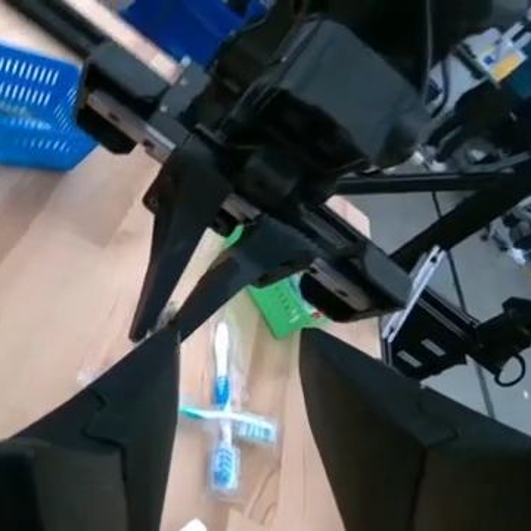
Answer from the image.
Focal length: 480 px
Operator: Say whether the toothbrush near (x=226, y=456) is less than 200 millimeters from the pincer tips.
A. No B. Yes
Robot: A
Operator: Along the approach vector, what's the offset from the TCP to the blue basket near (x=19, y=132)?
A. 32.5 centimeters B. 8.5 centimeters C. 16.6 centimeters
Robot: A
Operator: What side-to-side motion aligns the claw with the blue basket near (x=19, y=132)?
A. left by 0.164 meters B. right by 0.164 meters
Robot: A
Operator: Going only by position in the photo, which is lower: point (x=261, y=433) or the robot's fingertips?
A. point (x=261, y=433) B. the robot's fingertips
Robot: A
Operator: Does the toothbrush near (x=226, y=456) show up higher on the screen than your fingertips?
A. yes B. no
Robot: B
